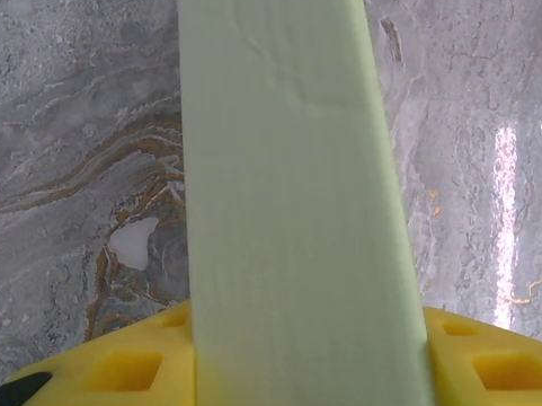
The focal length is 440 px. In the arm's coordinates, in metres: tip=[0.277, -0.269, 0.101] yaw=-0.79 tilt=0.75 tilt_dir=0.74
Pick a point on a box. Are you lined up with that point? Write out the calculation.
Box: at (287, 177)
Going straight down, the gripper lands at: (320, 331)
Error right in the image ≈ -0.006 m
Error up in the image ≈ 0.026 m
Image right, in the arm's axes = (cos(yaw), sin(yaw)) = (cos(-0.79), sin(-0.79)) = (0.704, -0.710)
Image up, in the arm's axes = (-sin(yaw), cos(yaw)) = (0.710, 0.704)
Move = error right × image right + error up × image up = -0.006 × (0.704, -0.710) + 0.026 × (0.710, 0.704) = (0.014, 0.023) m
New position = tip + move = (0.277, -0.269) + (0.014, 0.023) = (0.291, -0.246) m
Length of the move = √(0.014² + 0.023²) = 0.027 m
Lined up (within 0.02 m)? 0.027 ≥ 0.02, so no
